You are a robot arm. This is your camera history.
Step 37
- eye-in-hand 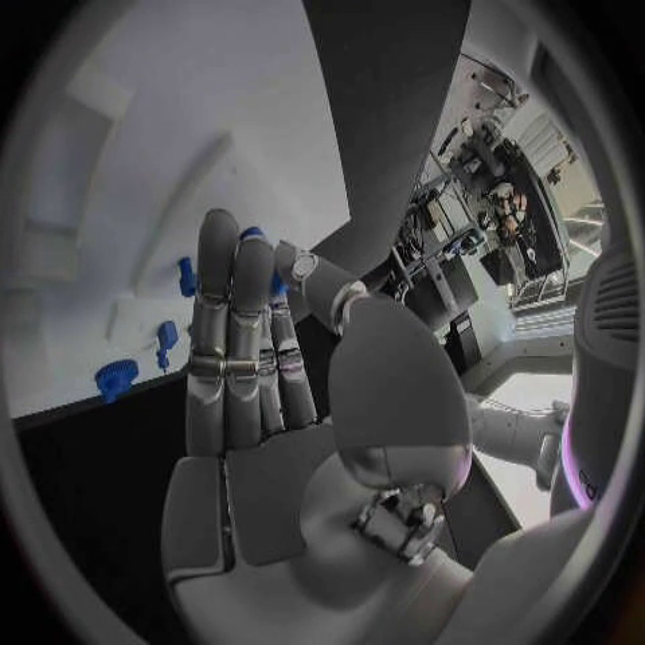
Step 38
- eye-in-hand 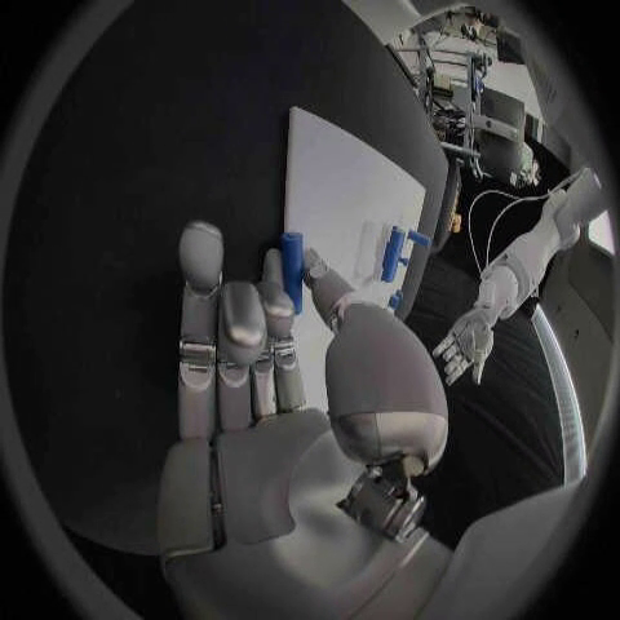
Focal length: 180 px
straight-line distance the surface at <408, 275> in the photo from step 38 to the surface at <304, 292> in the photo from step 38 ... 0.437 m
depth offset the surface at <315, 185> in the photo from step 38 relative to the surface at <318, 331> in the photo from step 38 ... -0.079 m
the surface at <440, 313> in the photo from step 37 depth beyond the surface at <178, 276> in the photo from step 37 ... 0.962 m
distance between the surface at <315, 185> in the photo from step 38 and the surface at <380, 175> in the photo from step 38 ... 0.107 m
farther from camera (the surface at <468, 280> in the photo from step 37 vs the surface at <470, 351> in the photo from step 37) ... the surface at <470, 351> in the photo from step 37
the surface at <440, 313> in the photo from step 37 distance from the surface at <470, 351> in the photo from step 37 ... 2.635 m
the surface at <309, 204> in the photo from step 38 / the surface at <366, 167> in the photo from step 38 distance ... 0.083 m
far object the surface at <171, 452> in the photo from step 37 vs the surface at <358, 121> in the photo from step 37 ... the surface at <171, 452> in the photo from step 37
